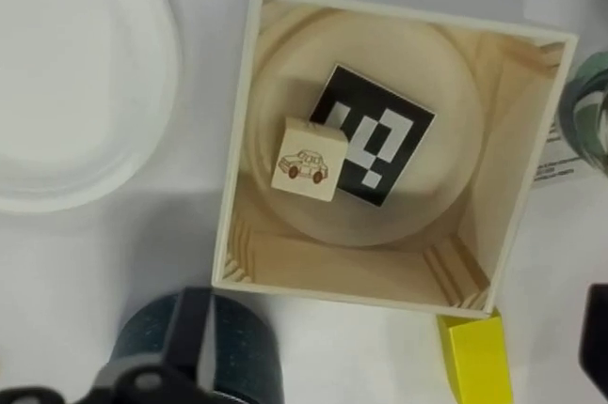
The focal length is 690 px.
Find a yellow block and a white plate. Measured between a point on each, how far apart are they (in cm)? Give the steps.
Yellow block: at (479, 363), depth ≈ 37.7 cm
White plate: at (8, 47), depth ≈ 32.5 cm
Difference across the image ≈ 28.6 cm
Depth difference = 37.7 − 32.5 = 5.2 cm
Total distance = √(difference across the image² + depth difference²) = √(28.6² + 5.2²) = 29.1 cm
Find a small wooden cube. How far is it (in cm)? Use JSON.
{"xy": [310, 162], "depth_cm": 31.5}
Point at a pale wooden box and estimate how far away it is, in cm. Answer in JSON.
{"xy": [358, 293], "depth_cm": 32.6}
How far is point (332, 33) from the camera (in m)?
0.321
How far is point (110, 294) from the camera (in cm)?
38.0
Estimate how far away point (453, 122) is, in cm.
33.8
